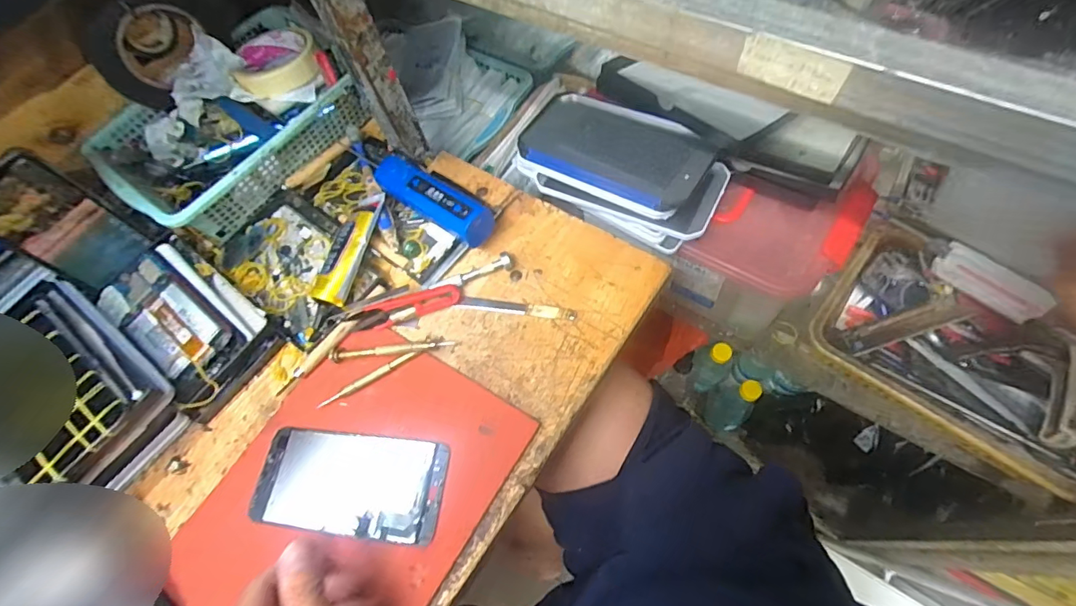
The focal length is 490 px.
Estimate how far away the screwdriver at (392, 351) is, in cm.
42.9
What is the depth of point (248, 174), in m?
0.49
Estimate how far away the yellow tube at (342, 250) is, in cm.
46.8
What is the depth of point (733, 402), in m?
0.84
